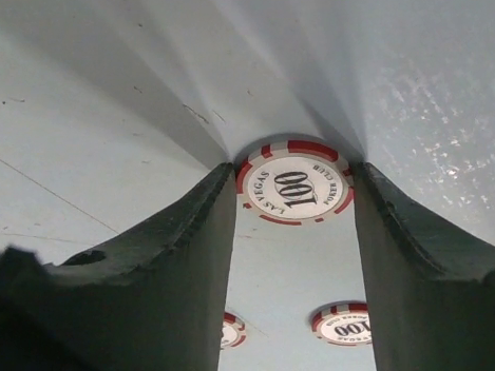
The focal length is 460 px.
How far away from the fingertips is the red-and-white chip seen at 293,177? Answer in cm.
Around 0.4 centimeters.
